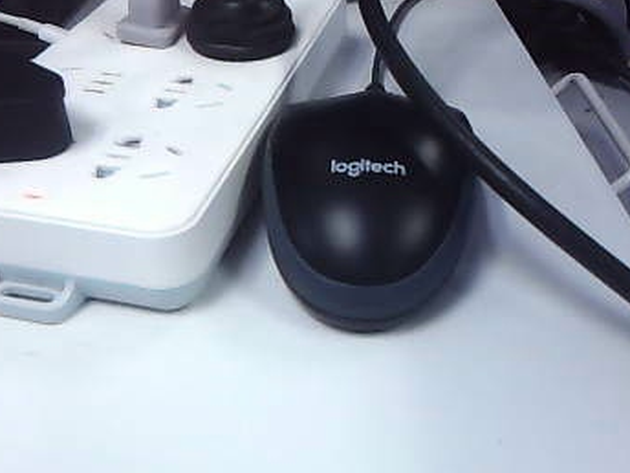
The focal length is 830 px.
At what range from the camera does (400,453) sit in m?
0.191

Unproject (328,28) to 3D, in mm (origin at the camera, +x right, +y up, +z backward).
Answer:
(5, 82, -330)

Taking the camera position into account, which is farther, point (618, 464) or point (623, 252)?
point (623, 252)

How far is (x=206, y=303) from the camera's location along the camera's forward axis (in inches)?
9.12

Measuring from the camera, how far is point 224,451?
0.191m

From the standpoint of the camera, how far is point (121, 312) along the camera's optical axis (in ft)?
0.749

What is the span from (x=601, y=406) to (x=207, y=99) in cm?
14.9

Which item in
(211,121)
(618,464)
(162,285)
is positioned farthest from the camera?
(211,121)

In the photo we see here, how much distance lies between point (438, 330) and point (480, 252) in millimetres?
38

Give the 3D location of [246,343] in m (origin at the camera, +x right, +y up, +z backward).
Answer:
(-0.018, -0.028, -0.219)

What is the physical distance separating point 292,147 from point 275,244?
1.15 inches

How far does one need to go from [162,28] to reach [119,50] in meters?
0.017

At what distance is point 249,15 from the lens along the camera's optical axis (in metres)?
0.287

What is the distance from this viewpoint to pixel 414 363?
0.214 meters

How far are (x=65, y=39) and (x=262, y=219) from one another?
0.109 meters

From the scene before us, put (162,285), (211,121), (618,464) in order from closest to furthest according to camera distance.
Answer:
(618,464), (162,285), (211,121)

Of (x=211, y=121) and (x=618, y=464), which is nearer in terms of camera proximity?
(x=618, y=464)

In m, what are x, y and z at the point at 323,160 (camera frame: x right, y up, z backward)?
(0.002, 0.021, -0.227)

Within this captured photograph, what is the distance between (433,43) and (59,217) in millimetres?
218

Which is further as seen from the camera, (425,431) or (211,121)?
(211,121)

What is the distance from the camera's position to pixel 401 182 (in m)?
0.221

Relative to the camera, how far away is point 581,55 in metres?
0.477

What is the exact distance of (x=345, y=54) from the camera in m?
0.361
